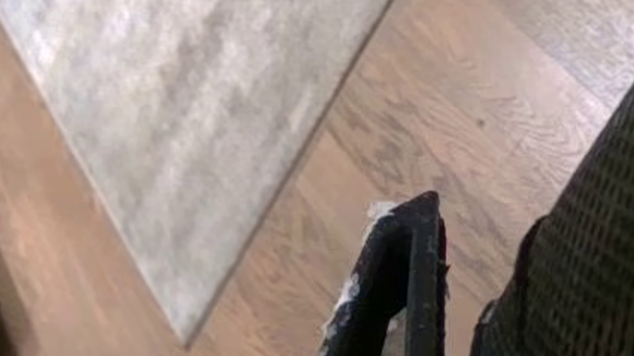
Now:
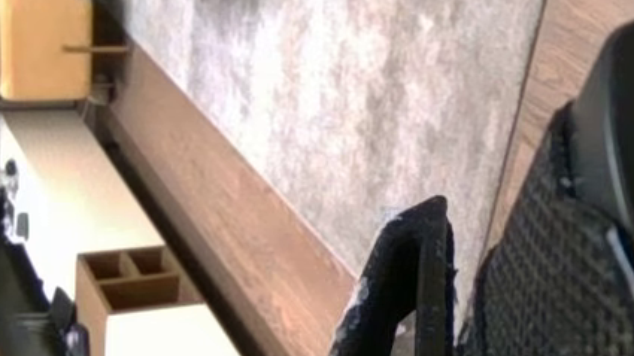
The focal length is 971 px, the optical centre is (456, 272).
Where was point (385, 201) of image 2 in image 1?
[168, 152]
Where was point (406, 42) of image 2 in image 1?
[237, 0]
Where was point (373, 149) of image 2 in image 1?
[171, 96]
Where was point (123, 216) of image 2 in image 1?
out of view
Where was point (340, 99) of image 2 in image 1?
[151, 35]
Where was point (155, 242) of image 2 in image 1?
out of view
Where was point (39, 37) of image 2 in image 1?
out of view
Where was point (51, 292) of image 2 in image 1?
out of view
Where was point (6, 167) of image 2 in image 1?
out of view
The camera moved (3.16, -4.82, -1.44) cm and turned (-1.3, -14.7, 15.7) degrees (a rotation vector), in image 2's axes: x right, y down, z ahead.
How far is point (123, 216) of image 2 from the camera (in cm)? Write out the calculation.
Match in image 1: out of view, so can't triangulate
Depth: about 351.8 cm
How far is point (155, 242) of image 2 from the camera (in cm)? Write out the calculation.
Match in image 1: out of view, so can't triangulate
Depth: about 340.0 cm
